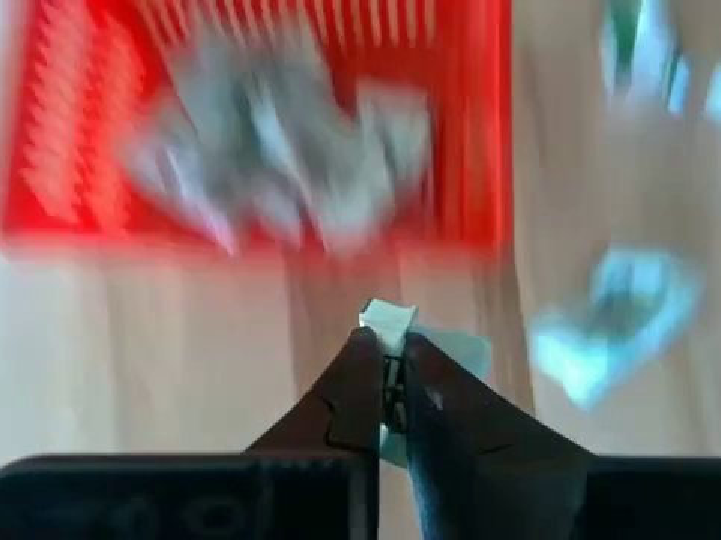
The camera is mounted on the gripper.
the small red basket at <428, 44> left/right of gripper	Right.
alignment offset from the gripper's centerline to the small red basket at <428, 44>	1 inch right and 3 inches up.
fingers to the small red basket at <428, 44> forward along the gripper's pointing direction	4 inches.
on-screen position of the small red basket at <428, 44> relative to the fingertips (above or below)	Above.
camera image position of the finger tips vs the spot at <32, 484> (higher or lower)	Higher.
